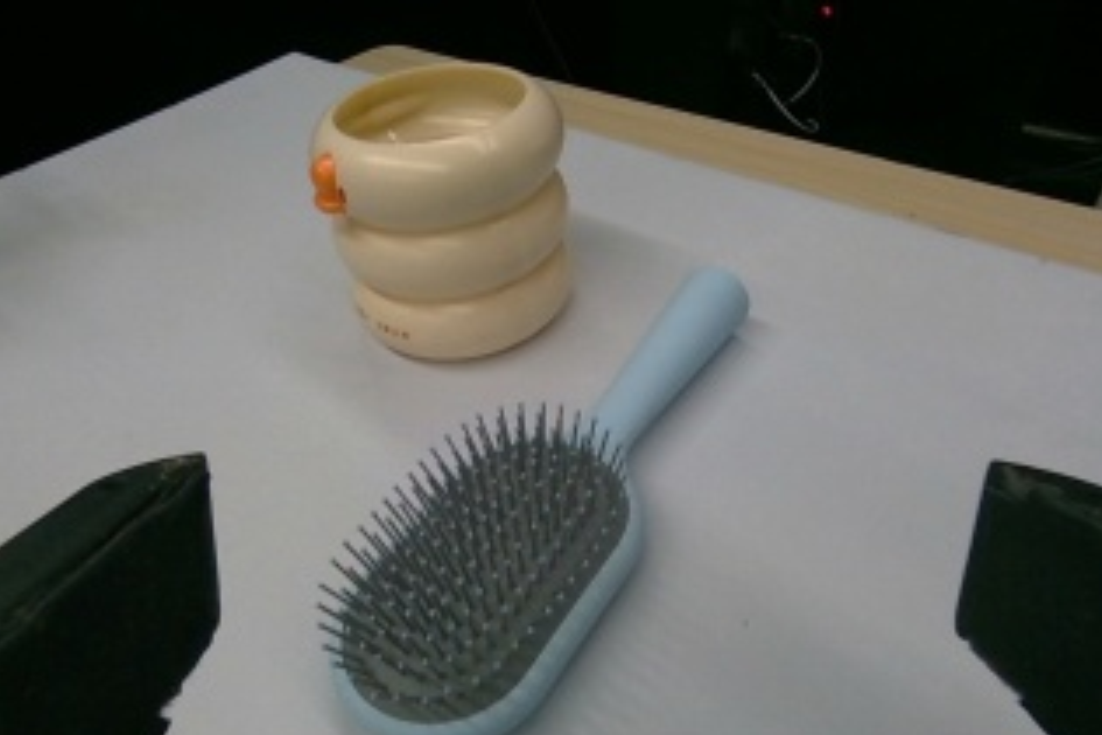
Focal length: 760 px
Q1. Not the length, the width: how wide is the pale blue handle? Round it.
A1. Close to 3 cm.

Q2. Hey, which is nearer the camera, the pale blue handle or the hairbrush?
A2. The hairbrush is closer to the camera.

